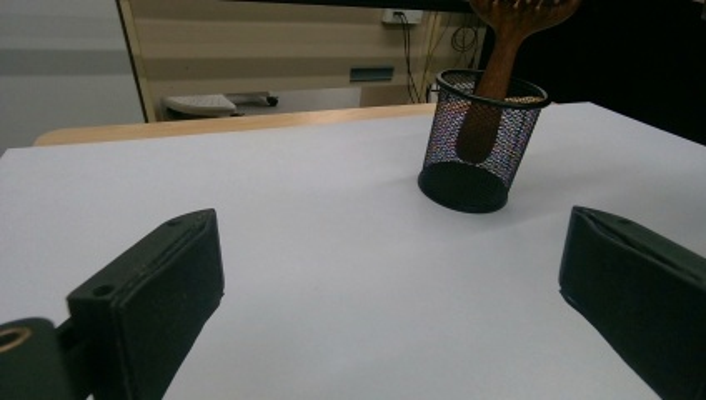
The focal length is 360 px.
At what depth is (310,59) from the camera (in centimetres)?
144.5

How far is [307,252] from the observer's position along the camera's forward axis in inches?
9.75

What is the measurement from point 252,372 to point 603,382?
180 millimetres

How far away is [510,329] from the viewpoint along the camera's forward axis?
20.9 centimetres

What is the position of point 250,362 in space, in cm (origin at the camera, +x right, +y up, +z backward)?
(-5.1, -8.0, -17.8)

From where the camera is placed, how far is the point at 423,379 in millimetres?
179

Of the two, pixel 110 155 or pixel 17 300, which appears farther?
pixel 110 155

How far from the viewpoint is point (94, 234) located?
24.4 cm

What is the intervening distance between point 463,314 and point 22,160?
38.0 cm

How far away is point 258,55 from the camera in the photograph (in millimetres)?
1355

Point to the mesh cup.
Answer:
(478, 140)

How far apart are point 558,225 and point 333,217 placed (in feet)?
0.620

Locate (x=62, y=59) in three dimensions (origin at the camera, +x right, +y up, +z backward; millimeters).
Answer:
(-879, 426, -1082)

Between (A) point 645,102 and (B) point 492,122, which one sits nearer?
(B) point 492,122

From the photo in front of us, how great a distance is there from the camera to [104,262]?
22.3 centimetres

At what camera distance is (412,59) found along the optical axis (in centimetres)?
162.3

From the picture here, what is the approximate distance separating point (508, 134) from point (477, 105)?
34mm

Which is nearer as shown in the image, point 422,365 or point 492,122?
point 422,365
